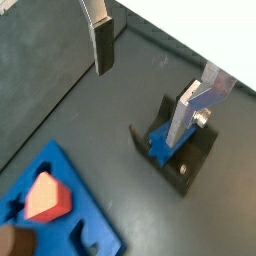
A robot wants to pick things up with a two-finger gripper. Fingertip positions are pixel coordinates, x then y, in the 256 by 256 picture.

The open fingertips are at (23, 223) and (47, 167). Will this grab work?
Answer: No

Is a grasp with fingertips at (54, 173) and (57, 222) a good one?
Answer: Yes

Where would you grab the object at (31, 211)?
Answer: [[40, 233], [62, 173]]

